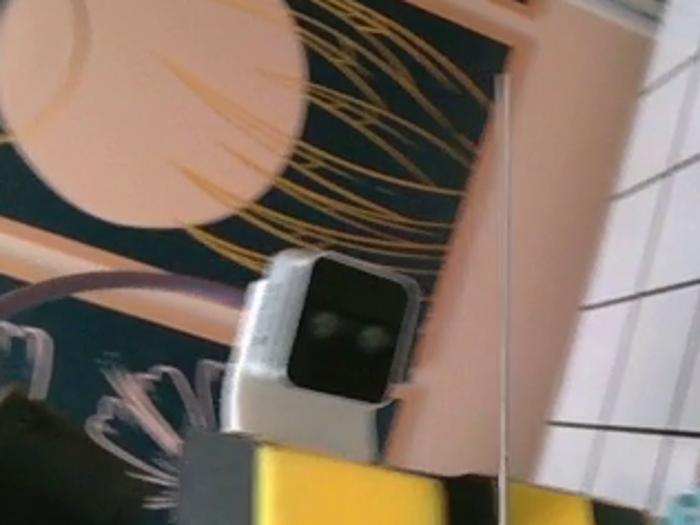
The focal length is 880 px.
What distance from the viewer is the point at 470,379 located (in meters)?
0.77

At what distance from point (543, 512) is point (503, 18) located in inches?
27.20

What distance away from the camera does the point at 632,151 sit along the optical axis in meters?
0.73

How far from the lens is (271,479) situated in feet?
0.58

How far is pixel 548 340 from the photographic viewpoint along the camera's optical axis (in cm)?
76.7

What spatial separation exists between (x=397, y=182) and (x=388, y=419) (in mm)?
212

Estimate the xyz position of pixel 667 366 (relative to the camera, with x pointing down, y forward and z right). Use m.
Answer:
(0.066, 0.537, 0.204)

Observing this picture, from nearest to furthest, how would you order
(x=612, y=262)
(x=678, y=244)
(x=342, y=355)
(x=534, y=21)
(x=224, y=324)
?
(x=342, y=355), (x=678, y=244), (x=612, y=262), (x=224, y=324), (x=534, y=21)

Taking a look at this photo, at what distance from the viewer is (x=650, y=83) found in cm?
74.4

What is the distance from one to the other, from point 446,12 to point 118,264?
0.37 metres

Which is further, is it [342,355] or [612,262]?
[612,262]

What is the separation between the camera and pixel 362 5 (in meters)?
0.82

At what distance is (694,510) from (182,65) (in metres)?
0.57

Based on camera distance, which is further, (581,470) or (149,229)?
(149,229)

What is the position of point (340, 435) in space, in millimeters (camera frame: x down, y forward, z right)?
(52, 261, -3)

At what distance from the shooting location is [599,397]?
0.63 meters

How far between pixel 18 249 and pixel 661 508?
0.54 meters

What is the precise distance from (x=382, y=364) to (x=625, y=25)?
2.245ft

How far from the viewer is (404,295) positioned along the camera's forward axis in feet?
0.92

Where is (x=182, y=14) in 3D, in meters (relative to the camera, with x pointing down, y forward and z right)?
(-0.211, 0.795, -0.139)

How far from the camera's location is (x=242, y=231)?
0.77 meters

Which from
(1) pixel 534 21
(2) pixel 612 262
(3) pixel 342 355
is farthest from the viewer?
(1) pixel 534 21
